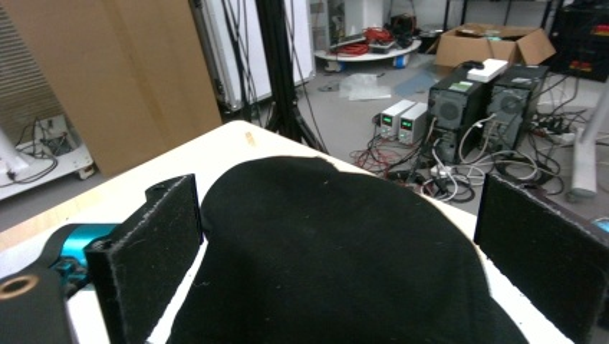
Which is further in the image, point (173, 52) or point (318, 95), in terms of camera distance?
point (318, 95)

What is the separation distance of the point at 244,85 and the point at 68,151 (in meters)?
1.364

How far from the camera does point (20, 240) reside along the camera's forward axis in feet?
1.268

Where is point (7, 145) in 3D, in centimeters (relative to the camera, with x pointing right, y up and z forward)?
(-162.6, 14.3, 170.1)

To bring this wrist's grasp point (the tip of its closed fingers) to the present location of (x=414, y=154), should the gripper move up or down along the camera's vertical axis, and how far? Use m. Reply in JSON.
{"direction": "up", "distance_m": 0.092}

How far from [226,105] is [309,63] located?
70.6 cm

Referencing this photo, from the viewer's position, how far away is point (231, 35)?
1089 millimetres

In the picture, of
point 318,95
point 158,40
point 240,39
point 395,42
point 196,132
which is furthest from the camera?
point 395,42

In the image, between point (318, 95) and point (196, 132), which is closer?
point (196, 132)

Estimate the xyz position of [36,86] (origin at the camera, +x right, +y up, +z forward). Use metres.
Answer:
(-1.598, 0.507, 1.848)

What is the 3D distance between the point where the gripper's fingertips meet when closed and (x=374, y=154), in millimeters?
1538

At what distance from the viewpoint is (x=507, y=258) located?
82mm

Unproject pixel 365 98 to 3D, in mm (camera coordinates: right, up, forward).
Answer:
(423, 510, 2169)

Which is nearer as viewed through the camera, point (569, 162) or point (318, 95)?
point (569, 162)

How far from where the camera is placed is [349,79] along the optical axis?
2.468 meters

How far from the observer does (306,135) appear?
4.517 feet

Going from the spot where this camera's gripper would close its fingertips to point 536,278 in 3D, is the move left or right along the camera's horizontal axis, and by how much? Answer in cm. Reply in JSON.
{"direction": "right", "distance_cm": 4.6}

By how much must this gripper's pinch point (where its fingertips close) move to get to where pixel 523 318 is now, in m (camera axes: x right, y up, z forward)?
(0.159, -0.107, 0.125)

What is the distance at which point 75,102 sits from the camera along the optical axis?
1.465 m

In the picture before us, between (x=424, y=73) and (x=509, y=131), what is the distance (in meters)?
1.208

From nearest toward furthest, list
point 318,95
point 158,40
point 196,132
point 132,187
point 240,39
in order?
point 132,187
point 240,39
point 158,40
point 196,132
point 318,95

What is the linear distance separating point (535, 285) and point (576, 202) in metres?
1.435

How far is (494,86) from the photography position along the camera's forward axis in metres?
1.320

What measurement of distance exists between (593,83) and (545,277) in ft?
8.658

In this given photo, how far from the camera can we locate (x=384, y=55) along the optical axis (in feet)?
8.165

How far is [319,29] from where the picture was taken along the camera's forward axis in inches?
106.02

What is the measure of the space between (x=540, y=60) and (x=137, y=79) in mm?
2420
